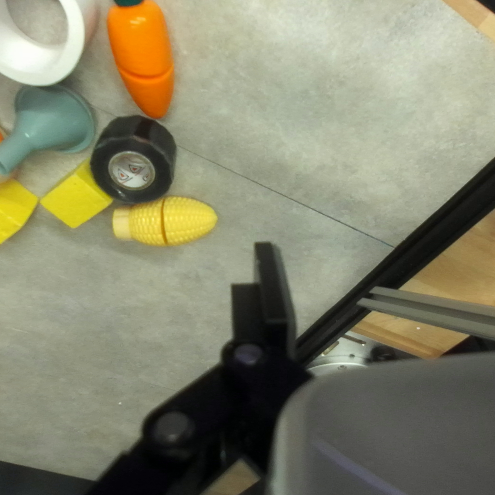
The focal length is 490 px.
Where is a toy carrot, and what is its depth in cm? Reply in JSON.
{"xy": [144, 36], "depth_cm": 27.3}
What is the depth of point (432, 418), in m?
0.072
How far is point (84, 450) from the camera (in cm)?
69.9
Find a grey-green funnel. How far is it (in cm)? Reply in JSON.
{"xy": [52, 112], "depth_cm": 31.9}
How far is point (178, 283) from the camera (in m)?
0.456
